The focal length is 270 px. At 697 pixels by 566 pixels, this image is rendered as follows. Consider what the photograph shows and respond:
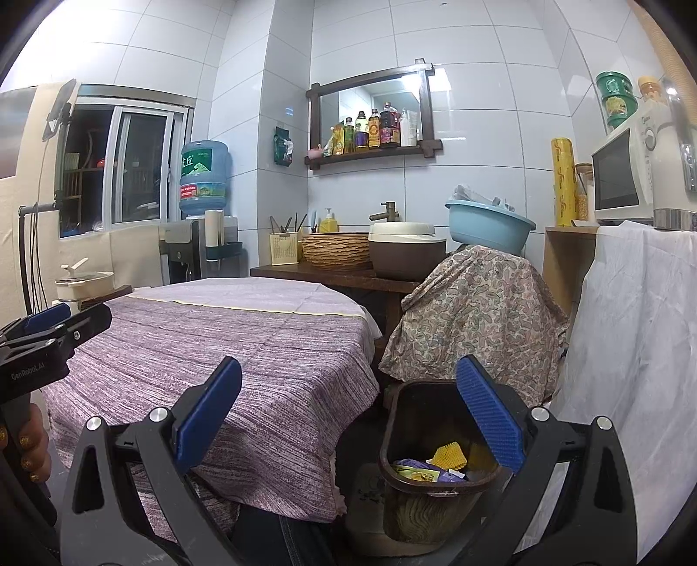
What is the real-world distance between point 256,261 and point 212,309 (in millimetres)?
729

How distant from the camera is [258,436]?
0.24m

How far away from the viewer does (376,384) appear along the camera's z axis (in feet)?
1.40

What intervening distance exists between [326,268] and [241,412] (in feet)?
2.79

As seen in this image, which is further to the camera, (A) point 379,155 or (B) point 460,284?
(A) point 379,155

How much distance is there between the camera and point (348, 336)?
449 mm

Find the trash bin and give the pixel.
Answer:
(436,470)

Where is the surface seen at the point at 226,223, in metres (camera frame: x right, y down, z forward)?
(-0.611, -0.287, 1.216)

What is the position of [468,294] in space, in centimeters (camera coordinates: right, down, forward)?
(35.9, 4.0, 75.3)

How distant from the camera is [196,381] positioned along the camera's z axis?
0.941ft

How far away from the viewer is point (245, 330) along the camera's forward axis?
46.4cm

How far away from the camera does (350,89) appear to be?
127.7 centimetres

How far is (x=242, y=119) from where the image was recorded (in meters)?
1.16

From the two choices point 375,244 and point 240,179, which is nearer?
point 375,244

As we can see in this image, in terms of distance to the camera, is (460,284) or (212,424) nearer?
(212,424)

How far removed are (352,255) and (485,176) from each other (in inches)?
28.71

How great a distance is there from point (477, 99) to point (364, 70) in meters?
0.67

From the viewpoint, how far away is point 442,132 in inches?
43.32
